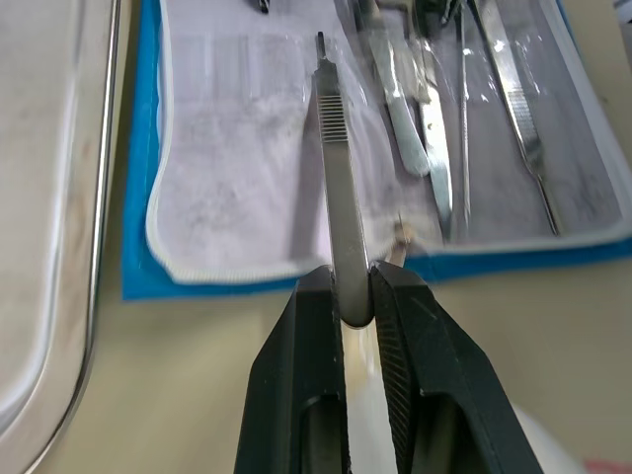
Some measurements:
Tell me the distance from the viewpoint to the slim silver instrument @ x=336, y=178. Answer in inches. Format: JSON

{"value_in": 4.5}

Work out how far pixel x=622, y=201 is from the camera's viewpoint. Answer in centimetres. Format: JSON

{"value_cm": 14.5}

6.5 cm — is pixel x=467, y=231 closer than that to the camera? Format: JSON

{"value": false}

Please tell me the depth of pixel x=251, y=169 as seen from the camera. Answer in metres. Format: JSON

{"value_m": 0.144}

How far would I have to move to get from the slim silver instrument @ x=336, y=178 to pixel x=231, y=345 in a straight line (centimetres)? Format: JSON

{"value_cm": 6.7}

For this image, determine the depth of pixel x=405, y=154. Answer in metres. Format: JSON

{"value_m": 0.149}

